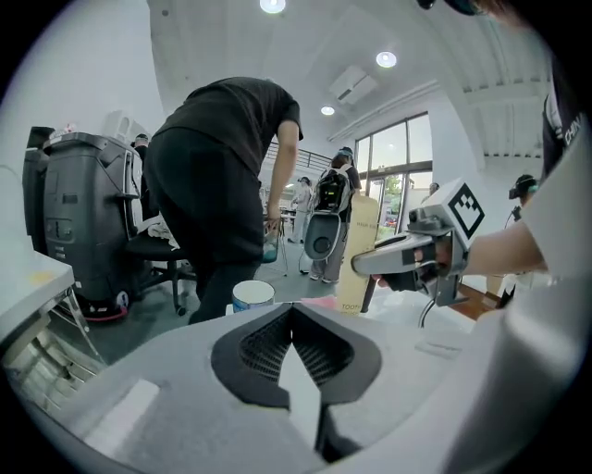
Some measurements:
> Point (282, 136) and point (410, 174): which one is nearer to the camera?
point (282, 136)
> Straight-line distance, point (407, 195) to point (380, 178)? (Unit: feet) Digits only.
4.2
> How far off is point (403, 181) from whoever took this picture? (Unit: feet) Digits only.
11.9
> What distance is point (333, 135) from the camera at? (Unit: feet) Digits only.
18.2
